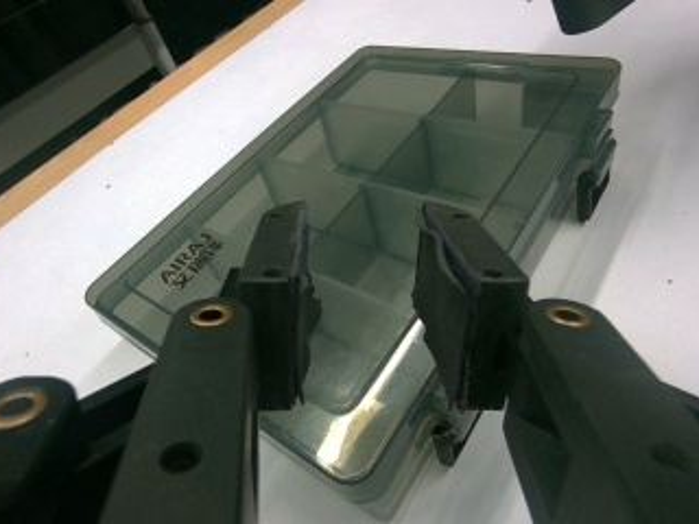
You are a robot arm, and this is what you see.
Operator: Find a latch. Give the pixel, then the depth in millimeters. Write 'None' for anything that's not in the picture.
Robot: 595,182, 187 mm
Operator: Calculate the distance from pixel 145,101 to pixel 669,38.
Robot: about 436 mm
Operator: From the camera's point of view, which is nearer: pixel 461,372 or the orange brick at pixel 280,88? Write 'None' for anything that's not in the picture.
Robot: None
